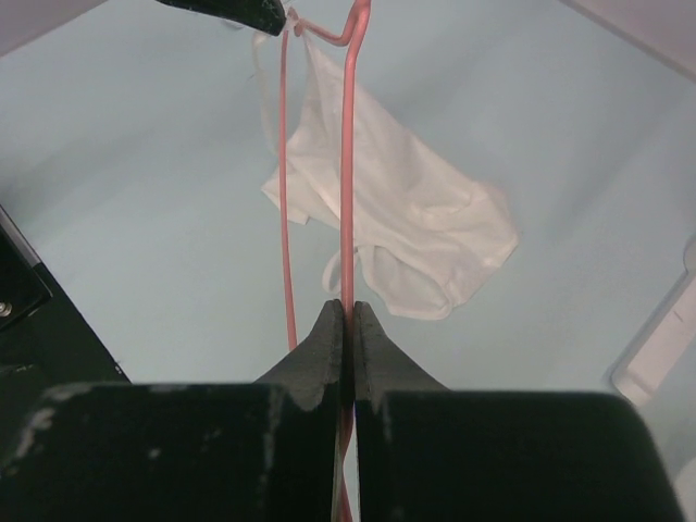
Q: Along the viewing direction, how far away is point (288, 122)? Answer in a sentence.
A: The depth is 0.493 metres.
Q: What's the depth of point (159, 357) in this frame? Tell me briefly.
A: Somewhere near 0.392 metres.
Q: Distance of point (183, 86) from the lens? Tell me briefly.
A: Around 0.514 metres.
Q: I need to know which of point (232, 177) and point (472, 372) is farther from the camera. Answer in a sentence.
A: My answer is point (232, 177).
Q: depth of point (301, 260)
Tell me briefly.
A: Depth: 0.428 metres.
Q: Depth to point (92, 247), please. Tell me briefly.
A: 0.434 metres from the camera.
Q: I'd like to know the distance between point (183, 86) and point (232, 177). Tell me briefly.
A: 0.151 metres or so.
